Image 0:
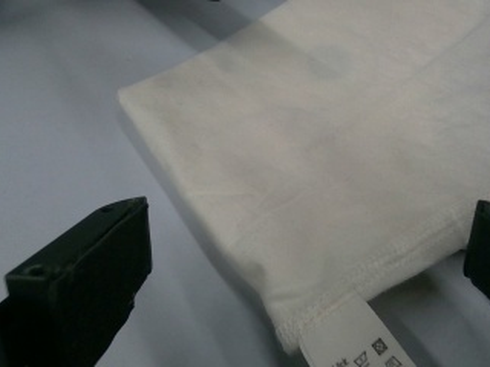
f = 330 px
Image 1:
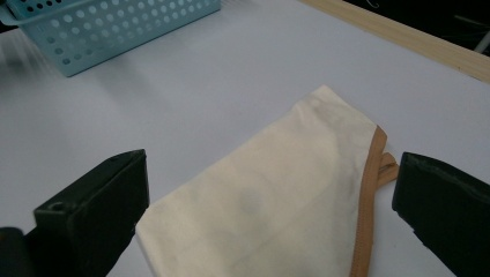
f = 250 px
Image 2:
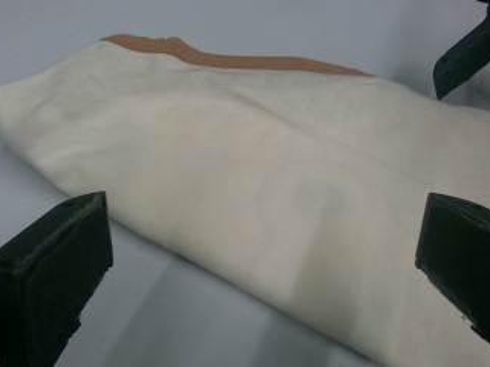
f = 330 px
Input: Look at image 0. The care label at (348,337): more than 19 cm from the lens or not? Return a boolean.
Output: False
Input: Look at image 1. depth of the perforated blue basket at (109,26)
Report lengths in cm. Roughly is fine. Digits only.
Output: 33
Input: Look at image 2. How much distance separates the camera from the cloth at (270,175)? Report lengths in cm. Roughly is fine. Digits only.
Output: 15
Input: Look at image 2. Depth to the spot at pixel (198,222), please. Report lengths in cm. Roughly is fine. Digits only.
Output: 13
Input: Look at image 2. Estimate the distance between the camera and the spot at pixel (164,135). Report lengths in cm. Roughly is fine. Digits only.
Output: 15
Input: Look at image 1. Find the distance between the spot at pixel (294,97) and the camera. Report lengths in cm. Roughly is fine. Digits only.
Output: 29
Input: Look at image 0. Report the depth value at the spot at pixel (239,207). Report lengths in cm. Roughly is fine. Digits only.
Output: 11
